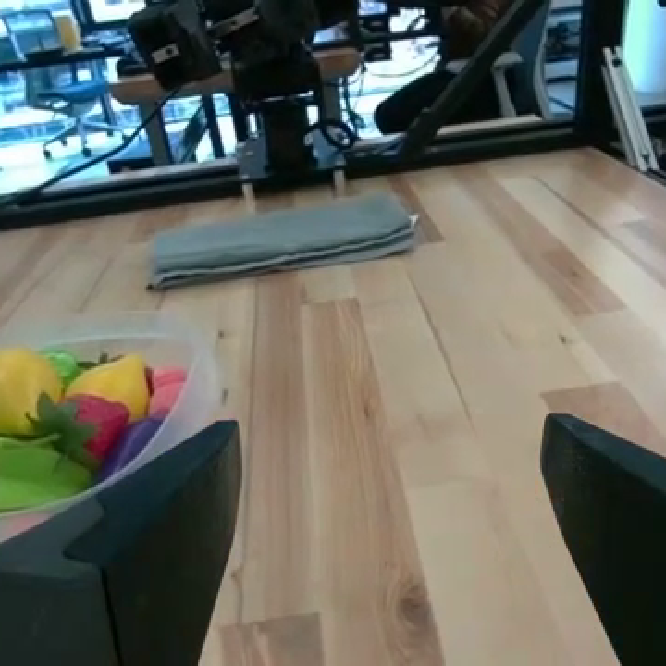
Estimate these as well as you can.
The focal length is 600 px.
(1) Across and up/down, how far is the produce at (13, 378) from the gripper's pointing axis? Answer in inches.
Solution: 6.5 in left, then 2.4 in down
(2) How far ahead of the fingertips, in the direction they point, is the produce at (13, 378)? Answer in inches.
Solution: 6.5 in
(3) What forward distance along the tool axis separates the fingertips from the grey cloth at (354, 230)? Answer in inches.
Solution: 17.6 in
